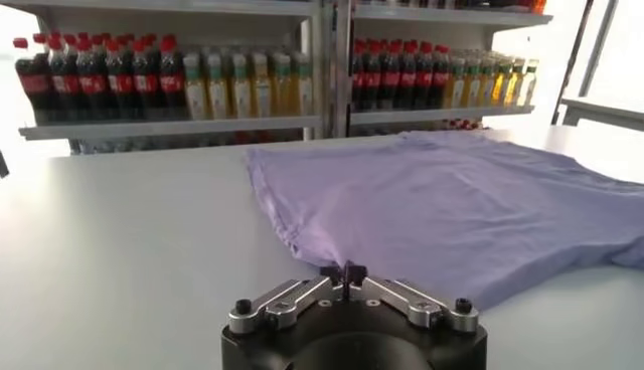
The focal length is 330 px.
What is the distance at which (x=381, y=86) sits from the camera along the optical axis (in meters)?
1.23

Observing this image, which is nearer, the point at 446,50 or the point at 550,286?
the point at 550,286

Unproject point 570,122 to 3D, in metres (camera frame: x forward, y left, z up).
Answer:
(1.279, -0.965, 0.265)

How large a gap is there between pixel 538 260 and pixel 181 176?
46.3 centimetres

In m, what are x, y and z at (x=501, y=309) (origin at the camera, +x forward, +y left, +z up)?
(0.272, -0.148, -0.098)

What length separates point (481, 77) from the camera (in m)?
1.31

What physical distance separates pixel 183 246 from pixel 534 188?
483 millimetres

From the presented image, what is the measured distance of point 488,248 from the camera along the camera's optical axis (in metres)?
0.34

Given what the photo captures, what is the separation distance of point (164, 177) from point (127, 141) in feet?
2.85

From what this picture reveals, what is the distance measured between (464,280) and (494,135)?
56.0 centimetres

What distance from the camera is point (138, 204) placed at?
41.3cm

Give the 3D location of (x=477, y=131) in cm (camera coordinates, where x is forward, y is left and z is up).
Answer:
(77.4, -36.4, 13.9)

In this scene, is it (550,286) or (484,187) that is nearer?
(550,286)

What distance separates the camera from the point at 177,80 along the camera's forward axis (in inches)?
40.03

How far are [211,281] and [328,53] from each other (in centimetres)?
91.2

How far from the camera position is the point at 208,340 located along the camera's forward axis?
0.774ft

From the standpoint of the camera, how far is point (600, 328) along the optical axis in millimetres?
258

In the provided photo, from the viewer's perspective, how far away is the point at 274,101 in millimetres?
1132

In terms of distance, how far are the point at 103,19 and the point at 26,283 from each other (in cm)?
124.4

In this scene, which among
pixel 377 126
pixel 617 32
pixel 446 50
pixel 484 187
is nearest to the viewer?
pixel 484 187

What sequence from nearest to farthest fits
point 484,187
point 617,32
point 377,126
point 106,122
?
point 484,187 < point 106,122 < point 377,126 < point 617,32

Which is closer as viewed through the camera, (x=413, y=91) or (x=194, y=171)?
(x=194, y=171)

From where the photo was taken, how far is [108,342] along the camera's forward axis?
23.2cm
